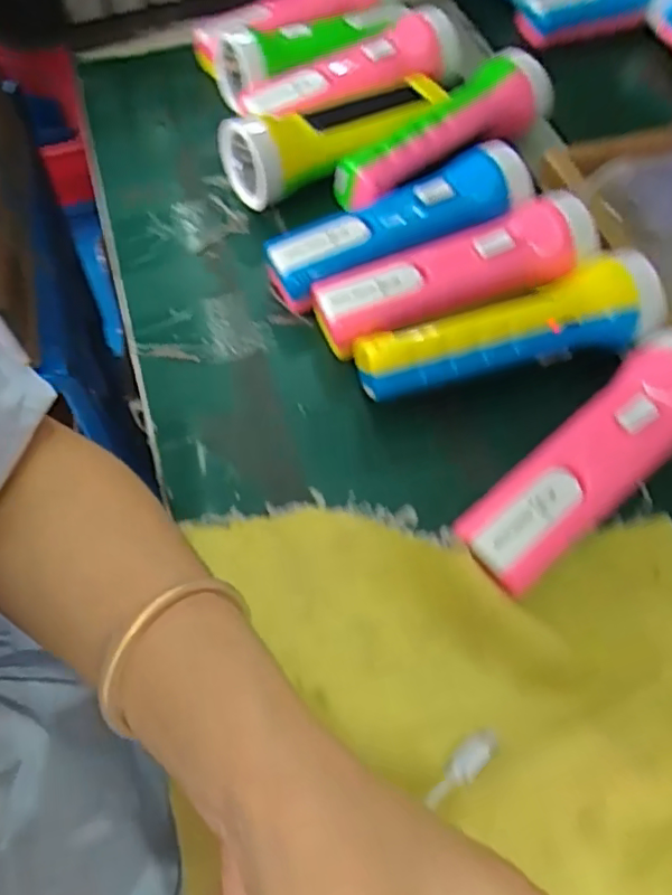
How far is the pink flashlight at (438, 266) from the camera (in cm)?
37.6
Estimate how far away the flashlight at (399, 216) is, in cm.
39.8
